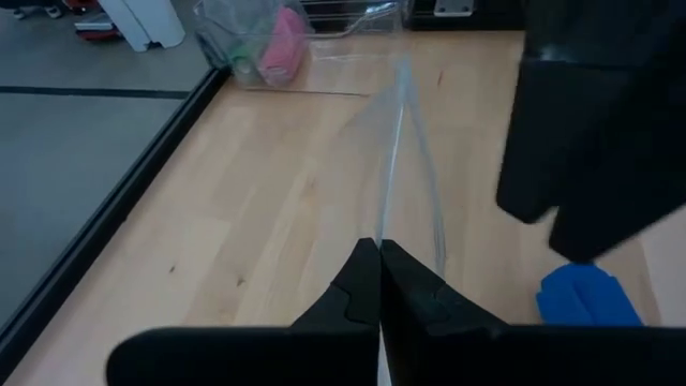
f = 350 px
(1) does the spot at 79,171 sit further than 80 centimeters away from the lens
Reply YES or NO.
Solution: YES
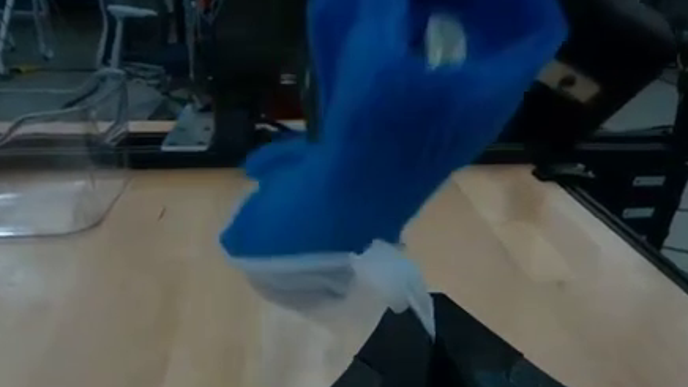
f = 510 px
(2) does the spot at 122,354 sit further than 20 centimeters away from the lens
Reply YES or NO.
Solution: YES
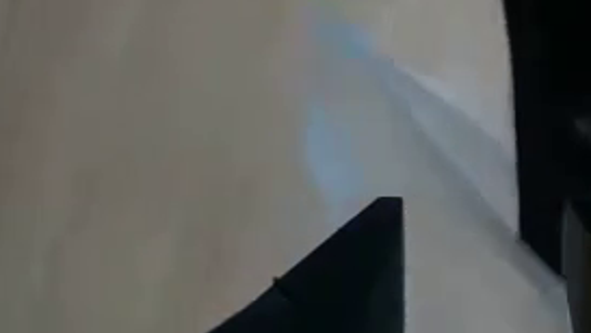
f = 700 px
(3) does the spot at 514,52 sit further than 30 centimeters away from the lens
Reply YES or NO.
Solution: NO
